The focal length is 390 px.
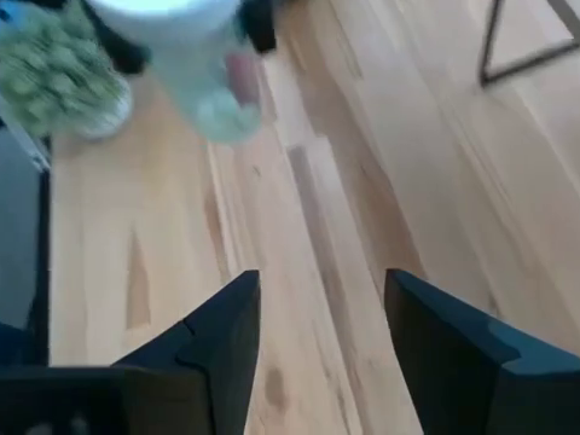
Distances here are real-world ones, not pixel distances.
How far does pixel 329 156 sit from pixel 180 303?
21.2cm

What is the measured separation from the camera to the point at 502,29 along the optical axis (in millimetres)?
379

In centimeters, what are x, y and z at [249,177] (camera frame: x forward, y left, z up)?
(41.8, 4.3, 4.3)

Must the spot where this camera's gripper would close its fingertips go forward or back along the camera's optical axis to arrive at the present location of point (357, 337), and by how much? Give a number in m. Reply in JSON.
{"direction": "forward", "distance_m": 0.223}

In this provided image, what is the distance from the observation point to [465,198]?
340 millimetres

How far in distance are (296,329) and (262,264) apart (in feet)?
0.23

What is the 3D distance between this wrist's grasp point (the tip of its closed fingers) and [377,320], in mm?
241

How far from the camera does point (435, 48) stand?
0.40 metres

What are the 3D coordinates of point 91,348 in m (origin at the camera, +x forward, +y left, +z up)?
(0.411, 0.210, -0.139)

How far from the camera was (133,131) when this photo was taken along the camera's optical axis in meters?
0.49

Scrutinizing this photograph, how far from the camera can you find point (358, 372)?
32.3 cm

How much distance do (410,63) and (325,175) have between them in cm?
14.7

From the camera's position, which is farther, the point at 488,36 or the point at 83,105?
the point at 83,105

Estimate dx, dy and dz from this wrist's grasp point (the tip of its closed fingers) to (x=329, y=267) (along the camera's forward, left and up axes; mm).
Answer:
(250, -25, -27)

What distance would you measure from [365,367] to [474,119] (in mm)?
245

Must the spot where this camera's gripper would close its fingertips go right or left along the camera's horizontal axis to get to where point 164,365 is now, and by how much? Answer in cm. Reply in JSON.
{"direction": "left", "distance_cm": 3.0}

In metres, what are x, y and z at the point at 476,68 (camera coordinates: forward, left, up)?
(0.376, -0.181, 0.145)

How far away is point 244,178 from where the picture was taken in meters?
0.42

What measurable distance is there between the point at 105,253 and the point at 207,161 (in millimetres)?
157

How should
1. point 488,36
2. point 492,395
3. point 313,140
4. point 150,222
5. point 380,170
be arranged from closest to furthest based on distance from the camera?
point 492,395 < point 488,36 < point 380,170 < point 313,140 < point 150,222

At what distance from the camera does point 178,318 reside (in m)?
0.39

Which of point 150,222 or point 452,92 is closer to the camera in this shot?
point 452,92

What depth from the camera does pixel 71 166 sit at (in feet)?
1.68

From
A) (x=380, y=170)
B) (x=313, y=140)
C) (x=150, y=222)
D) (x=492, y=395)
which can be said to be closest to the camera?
(x=492, y=395)

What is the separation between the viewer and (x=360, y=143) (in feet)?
1.28

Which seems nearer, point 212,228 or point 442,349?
point 442,349

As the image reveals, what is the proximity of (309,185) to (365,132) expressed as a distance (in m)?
0.08
